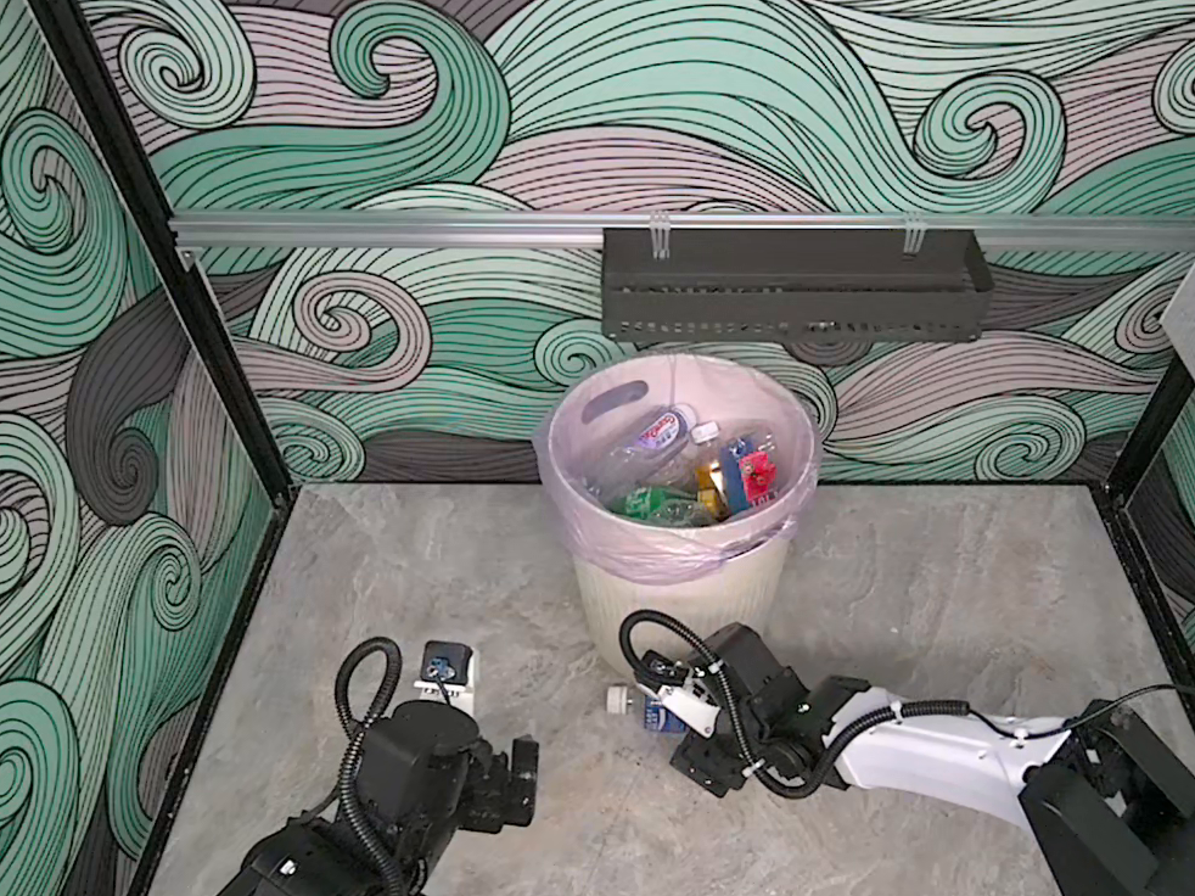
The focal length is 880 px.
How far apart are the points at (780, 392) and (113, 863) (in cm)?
84.4
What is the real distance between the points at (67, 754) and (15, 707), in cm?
8.7
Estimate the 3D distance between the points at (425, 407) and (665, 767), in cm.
57.3
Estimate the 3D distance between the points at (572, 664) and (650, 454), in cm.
27.8
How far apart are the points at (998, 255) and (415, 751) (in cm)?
86.0
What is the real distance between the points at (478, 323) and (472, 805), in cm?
63.7
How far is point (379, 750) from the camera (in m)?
0.542
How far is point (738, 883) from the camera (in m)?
0.882
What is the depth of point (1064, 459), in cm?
125.3
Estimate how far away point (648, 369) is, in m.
0.950
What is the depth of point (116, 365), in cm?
91.3
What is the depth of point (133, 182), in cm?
91.1
